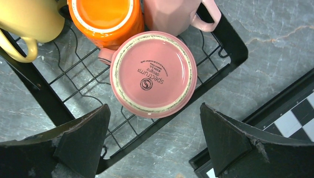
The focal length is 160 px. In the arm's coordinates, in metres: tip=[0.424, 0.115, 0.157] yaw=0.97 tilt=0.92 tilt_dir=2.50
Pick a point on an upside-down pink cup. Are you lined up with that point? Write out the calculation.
Upside-down pink cup: pixel (153, 72)
Where the gripper would land if it went straight down: (153, 107)
Gap right in the picture ≈ 0.000 m
Gap up in the picture ≈ 0.034 m
Picture right, in the arm's axes = (cos(yaw), sin(yaw)) = (cos(0.97), sin(0.97)) = (0.565, 0.825)
Picture up, in the arm's axes = (-sin(yaw), cos(yaw)) = (-0.825, 0.565)
Move = gap right · picture right + gap up · picture up = 0.000 · (0.565, 0.825) + 0.034 · (-0.825, 0.565) = (-0.028, 0.019) m
Target = tip + move = (0.424, 0.115) + (-0.028, 0.019) = (0.396, 0.134) m
Length of the move = √((-0.028)² + 0.019²) = 0.034 m
Lined up (within 0.02 m)? 0.034 ≥ 0.02, so no
